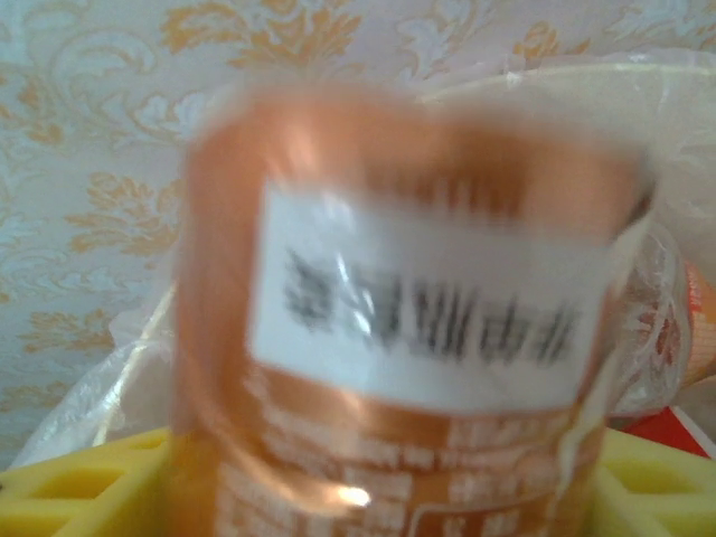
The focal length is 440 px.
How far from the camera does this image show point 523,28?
0.130m

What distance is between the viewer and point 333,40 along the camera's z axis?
11.7 cm

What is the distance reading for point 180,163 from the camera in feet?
0.452

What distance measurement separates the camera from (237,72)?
117mm

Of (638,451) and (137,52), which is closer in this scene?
(638,451)

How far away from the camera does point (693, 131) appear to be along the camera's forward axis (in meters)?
0.138

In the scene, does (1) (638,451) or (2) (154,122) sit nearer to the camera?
(1) (638,451)

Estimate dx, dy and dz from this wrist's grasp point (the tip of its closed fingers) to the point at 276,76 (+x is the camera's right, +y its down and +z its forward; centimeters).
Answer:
(-2.2, -8.8, 2.7)

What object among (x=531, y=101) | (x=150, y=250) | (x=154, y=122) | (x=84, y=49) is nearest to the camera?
(x=84, y=49)

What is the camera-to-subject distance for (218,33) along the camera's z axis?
4.18 inches

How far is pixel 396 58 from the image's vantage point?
12.7 centimetres

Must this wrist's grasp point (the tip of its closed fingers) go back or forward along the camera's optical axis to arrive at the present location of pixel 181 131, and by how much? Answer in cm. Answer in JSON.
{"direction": "forward", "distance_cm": 3.4}

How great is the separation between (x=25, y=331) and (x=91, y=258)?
7.1cm

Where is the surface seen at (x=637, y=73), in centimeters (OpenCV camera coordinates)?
(8.7, -6.0, 13.3)

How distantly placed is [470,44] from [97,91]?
104mm

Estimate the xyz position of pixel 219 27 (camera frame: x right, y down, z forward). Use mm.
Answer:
(-32, -58, 105)

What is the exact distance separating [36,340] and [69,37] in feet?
0.560

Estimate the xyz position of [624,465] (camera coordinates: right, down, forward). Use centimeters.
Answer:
(4.3, 3.1, 6.9)

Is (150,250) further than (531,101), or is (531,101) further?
(150,250)

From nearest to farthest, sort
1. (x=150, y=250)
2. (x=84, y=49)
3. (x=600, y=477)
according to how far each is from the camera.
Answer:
(x=600, y=477) < (x=84, y=49) < (x=150, y=250)

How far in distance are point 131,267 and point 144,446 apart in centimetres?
12.0

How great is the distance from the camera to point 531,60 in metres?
0.141

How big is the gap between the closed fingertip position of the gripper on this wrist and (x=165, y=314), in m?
0.066

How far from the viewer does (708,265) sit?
17.4 cm

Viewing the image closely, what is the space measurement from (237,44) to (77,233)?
0.304 feet

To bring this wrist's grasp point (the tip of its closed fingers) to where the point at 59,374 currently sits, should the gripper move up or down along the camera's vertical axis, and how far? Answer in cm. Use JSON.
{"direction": "down", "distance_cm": 2.6}
